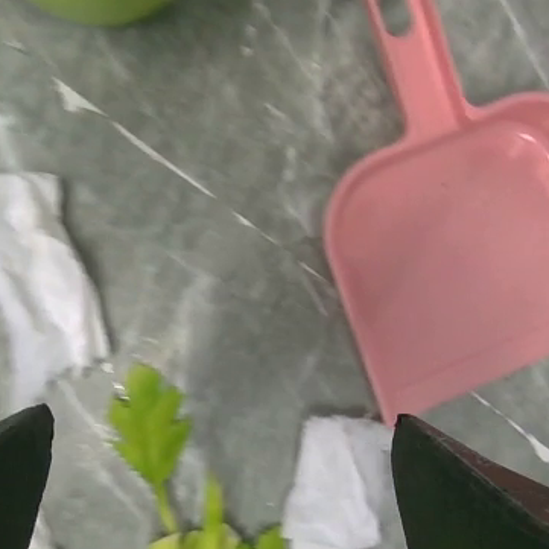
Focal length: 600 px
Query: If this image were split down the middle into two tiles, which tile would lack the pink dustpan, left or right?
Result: left
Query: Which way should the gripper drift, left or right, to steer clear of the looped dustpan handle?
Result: left
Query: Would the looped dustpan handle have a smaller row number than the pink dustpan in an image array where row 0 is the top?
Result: yes
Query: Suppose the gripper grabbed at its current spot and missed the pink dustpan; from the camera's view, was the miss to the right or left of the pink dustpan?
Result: left
